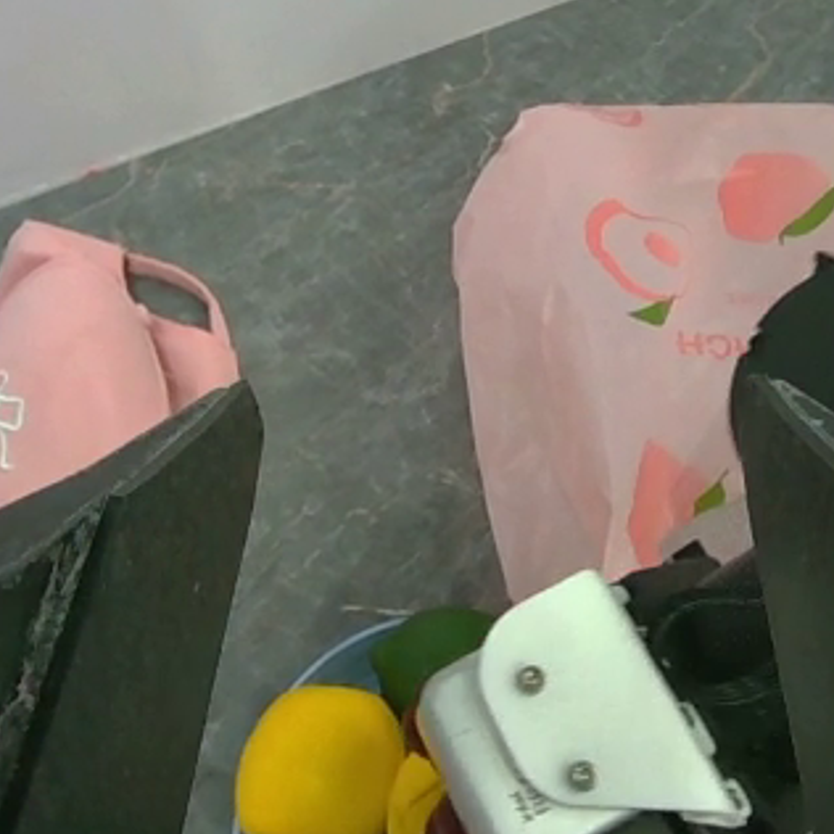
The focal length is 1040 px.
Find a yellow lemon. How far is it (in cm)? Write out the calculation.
Position in the image: (325, 748)
Endpoints: (243, 749), (391, 787)
Size in pixels = sqrt((391 - 243)^2 + (787 - 749)^2) = 153 px
Physical size ≈ 6.9 cm
Distance = focal length * physical size / size in pixels = 1040 * 6.9 / 153 = 46.9 cm
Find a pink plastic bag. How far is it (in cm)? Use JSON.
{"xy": [626, 238], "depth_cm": 57.4}
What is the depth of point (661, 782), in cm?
20.0
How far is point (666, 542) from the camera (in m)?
0.536
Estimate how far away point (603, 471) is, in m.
0.570
